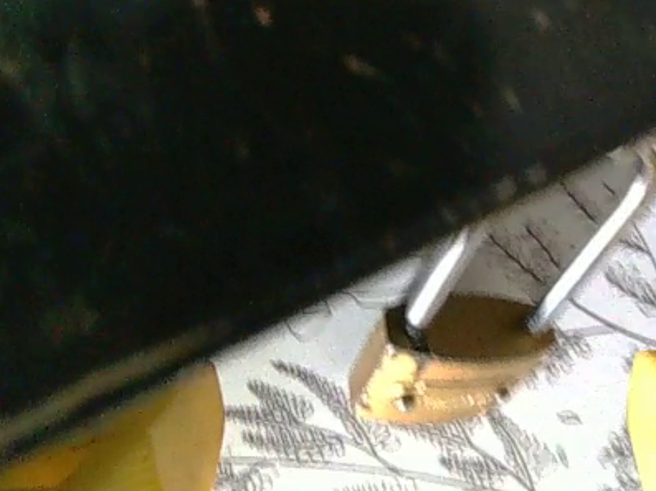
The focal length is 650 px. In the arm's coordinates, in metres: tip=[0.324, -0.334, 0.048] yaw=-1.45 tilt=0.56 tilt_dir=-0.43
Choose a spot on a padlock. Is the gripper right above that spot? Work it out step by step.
Padlock: at (446, 354)
Going straight down, the gripper lands at: (409, 371)
Gap right in the image ≈ 0.005 m
Gap up in the image ≈ 0.002 m
Image right, in the arm's axes = (cos(yaw), sin(yaw)) = (cos(-1.45), sin(-1.45)) = (0.121, -0.993)
Image up, in the arm's axes = (-sin(yaw), cos(yaw)) = (0.993, 0.121)
Move = gap right × image right + gap up × image up = 0.005 × (0.121, -0.993) + 0.002 × (0.993, 0.121) = (0.003, -0.005) m
Goal = tip + move = (0.324, -0.334) + (0.003, -0.005) = (0.327, -0.339) m
Distance to move = √(0.003² + (-0.005)²) = 0.006 m
Lined up (within 0.02 m)? 0.006 < 0.02, so yes
